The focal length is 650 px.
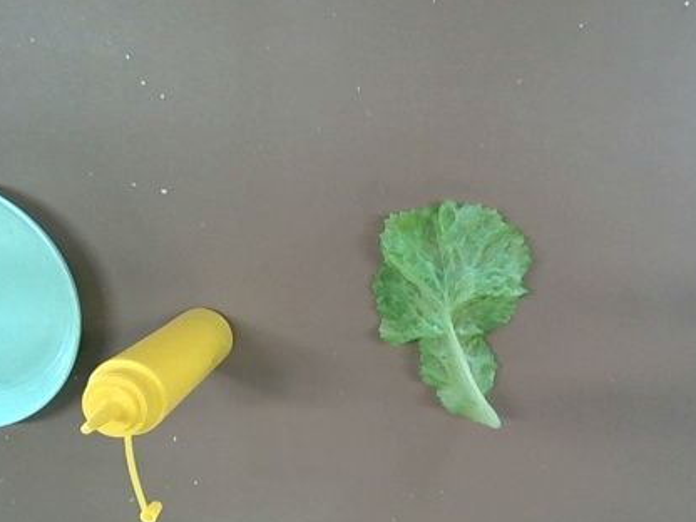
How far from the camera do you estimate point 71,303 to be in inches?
20.44

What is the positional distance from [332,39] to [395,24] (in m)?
0.05

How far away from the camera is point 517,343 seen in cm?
49.2

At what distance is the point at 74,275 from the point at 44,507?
0.21 meters

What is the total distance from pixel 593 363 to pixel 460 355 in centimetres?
11.0

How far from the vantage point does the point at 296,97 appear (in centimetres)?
48.3

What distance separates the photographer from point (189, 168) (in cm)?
50.2

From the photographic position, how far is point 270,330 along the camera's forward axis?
20.37 inches

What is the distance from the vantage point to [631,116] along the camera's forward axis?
45.2 centimetres

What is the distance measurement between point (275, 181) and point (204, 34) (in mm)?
112

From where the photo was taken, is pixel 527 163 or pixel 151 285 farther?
pixel 151 285

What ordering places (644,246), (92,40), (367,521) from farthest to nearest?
(367,521) → (92,40) → (644,246)

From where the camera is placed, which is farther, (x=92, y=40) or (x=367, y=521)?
(x=367, y=521)

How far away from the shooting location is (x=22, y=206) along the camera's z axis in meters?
0.53

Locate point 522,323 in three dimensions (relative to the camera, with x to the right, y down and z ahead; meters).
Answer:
(0.135, 0.049, 0.489)

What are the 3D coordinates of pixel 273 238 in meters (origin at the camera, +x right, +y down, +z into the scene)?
(-0.055, -0.016, 0.504)

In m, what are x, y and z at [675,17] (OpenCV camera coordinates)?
(0.225, -0.168, 0.437)

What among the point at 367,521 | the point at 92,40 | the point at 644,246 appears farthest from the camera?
the point at 367,521

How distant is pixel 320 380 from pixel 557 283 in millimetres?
202

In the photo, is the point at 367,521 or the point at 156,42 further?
the point at 367,521

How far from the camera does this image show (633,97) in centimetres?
45.0

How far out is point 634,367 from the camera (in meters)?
0.48

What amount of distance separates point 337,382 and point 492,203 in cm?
18.6
